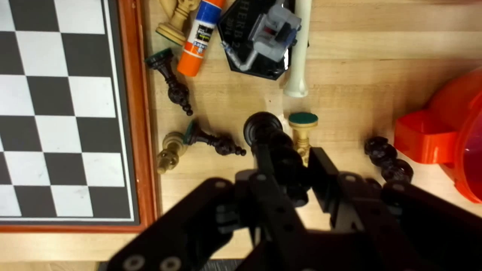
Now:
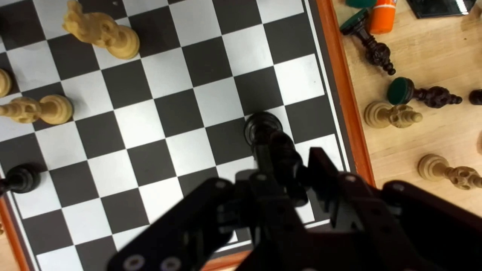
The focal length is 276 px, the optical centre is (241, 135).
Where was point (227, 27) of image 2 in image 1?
[21, 24]
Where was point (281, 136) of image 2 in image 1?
moved
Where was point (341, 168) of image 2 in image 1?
[122, 184]
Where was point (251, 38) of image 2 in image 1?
[47, 43]
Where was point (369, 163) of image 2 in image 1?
[153, 182]
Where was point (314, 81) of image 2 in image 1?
[107, 102]
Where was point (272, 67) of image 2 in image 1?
[66, 77]
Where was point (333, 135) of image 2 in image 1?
[118, 154]
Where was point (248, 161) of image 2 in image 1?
[35, 156]
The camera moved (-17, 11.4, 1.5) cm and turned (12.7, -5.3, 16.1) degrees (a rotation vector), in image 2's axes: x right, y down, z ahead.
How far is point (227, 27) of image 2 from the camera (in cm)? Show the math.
Match in image 1: (21, 24)
Lens distortion: small
Without the rotation = (21, 24) rotated by (-12.7, 5.3, -16.1) degrees = (55, 148)
Disparity in x = 55 - 227 = -172 px
Pixels from centre = 55 - 241 = -186 px
Depth = (focal length × move right - pixels from centre × move ahead) / disparity = (276 × (-17) - (-186) × 1.5) / (-172) = (-4692 - (-279)) / (-172) = -4413 / (-172) = 25.7 cm
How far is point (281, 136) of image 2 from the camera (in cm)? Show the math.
Match in image 1: it moved, so can't triangulate
Depth by eye ≈ 19.5 cm
